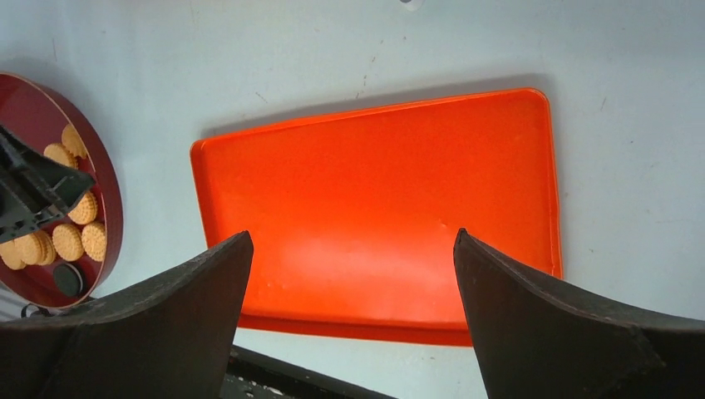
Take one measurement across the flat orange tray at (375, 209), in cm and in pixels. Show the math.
Physical span ~ 21.1 cm
Edge pixels: (367, 109), (399, 342)
Apparent span = sqrt((399 - 367)**2 + (342 - 109)**2) = 235 px
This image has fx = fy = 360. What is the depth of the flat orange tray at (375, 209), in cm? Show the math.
Distance = focal length * physical span / apparent span = 360 * 21.1 / 235 = 32.3 cm
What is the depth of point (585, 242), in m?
0.267
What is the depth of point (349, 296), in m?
0.343
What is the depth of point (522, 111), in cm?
26.3
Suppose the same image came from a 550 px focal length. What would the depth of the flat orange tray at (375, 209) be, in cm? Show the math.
Distance = focal length * physical span / apparent span = 550 * 21.1 / 235 = 49.4 cm
